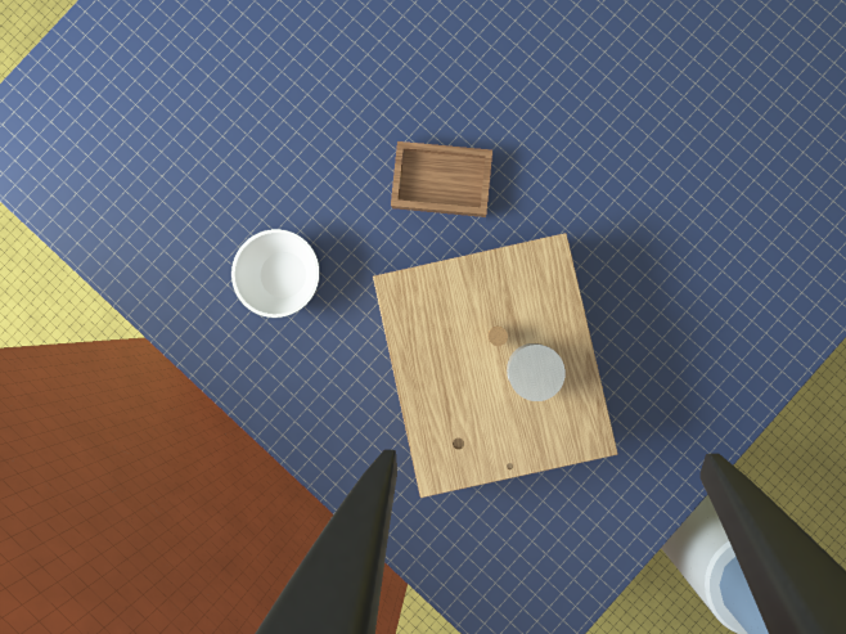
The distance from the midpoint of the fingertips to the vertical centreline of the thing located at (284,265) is 21 cm.
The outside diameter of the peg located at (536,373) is 5 cm.
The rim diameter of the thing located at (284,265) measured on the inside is 7 cm.
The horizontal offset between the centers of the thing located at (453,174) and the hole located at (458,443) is 24 cm.
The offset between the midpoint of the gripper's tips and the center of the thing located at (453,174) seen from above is 17 cm.
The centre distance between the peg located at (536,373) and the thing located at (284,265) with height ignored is 25 cm.
